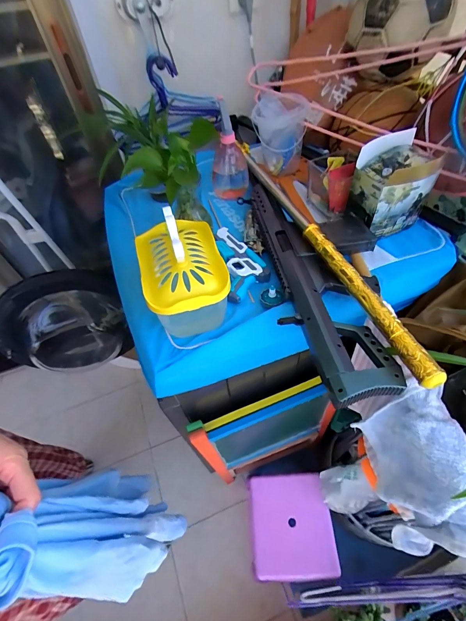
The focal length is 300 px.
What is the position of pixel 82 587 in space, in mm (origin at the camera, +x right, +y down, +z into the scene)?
(-182, 335, 366)

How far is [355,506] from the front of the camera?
0.743 m

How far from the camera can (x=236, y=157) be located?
0.674 m

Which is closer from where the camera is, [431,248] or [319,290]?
[319,290]

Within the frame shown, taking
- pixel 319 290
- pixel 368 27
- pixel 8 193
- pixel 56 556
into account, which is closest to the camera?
pixel 56 556

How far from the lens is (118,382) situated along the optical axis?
4.586ft

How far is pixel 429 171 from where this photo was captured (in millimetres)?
495

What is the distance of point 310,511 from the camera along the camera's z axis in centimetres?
83.5

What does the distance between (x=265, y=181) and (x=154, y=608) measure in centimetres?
129.2

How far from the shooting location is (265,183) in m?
0.655

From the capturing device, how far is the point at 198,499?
109.6cm

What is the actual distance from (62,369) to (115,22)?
98.1 centimetres

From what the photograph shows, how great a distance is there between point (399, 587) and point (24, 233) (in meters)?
1.339

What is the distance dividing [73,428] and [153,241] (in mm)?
1147

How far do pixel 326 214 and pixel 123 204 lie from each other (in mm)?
475

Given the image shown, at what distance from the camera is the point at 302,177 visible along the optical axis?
73.3 centimetres

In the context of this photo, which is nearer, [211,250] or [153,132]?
[211,250]

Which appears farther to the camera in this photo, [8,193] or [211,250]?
[8,193]

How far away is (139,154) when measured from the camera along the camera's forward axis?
499 mm

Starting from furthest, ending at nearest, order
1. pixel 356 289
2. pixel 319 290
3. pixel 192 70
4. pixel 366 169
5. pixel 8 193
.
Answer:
1. pixel 192 70
2. pixel 8 193
3. pixel 366 169
4. pixel 319 290
5. pixel 356 289

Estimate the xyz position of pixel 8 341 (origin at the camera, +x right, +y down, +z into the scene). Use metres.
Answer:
(-0.681, 0.094, 0.916)

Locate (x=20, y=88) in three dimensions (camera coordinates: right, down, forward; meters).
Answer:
(-1.051, -1.097, 1.497)

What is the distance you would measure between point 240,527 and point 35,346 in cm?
88.2
